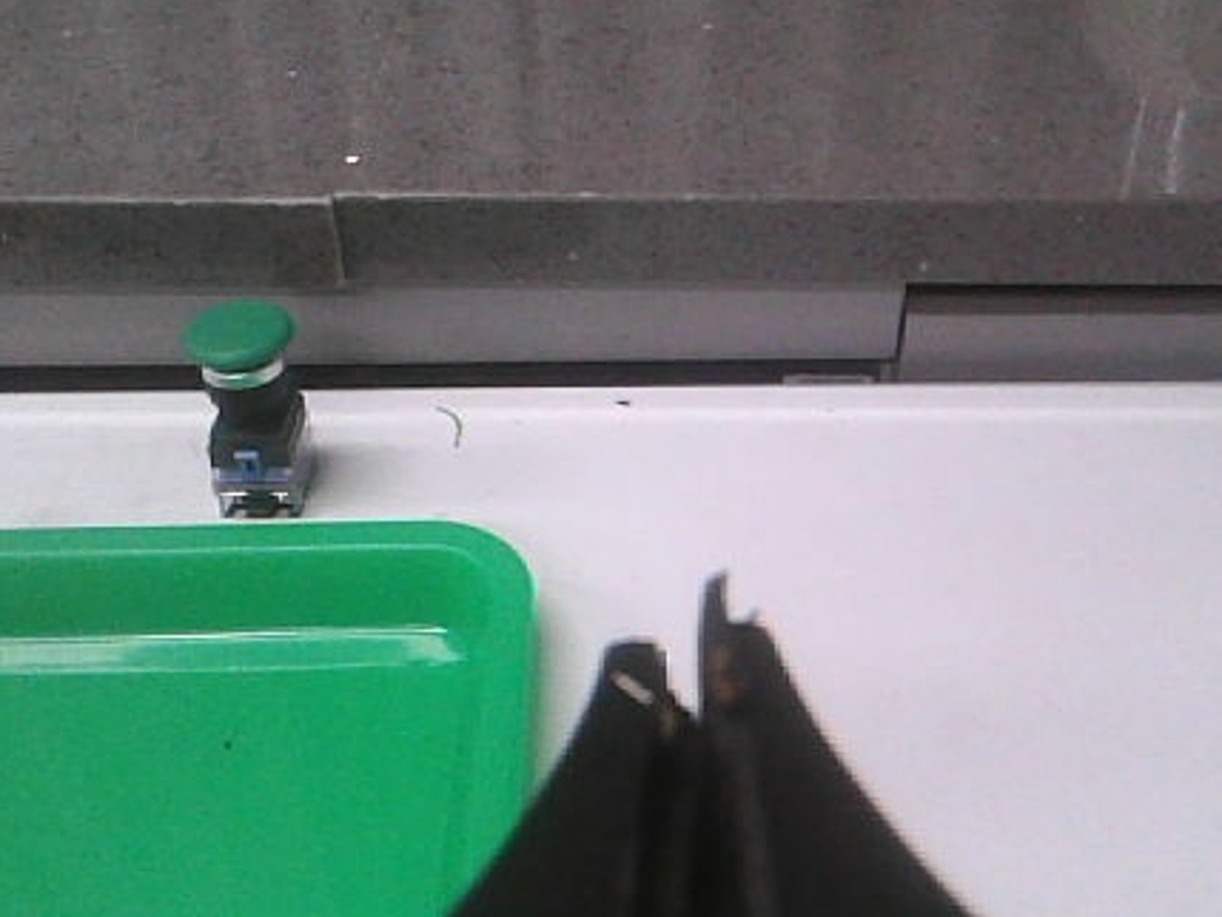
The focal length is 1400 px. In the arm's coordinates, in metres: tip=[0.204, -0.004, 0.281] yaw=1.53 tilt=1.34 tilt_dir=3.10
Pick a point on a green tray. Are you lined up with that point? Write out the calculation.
Green tray: pixel (121, 798)
Where the gripper would land if lowered vertically: below the picture
Offset right in the picture ≈ -0.173 m
Offset up in the picture ≈ 0.198 m
Picture right, in the arm's axes = (cos(yaw), sin(yaw)) = (cos(1.53), sin(1.53)) = (0.041, 0.999)
Picture up, in the arm's axes = (-sin(yaw), cos(yaw)) = (-0.999, 0.041)
Move = offset right * picture right + offset up * picture up = -0.173 * (0.041, 0.999) + 0.198 * (-0.999, 0.041) = (-0.205, -0.165) m
Target = tip + move = (0.204, -0.004) + (-0.205, -0.165) = (-0.001, -0.169) m
Length of the move = sqrt((-0.205)^2 + (-0.165)^2) = 0.263 m
Lined up (within 0.02 m)? 0.263 >= 0.02, so no
